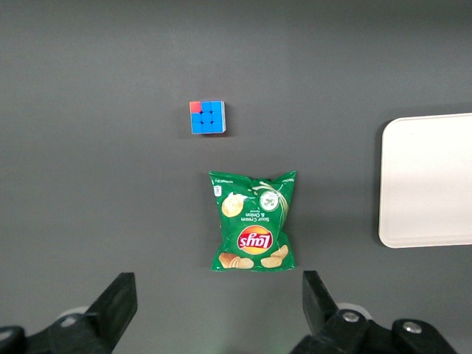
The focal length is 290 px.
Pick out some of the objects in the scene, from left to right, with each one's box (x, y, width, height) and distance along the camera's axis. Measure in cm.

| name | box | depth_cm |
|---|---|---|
| rubik's cube | [190, 101, 36, 33] | 49.5 |
| green chip bag | [209, 171, 87, 100] | 53.0 |
| white tray | [379, 114, 93, 134] | 56.7 |

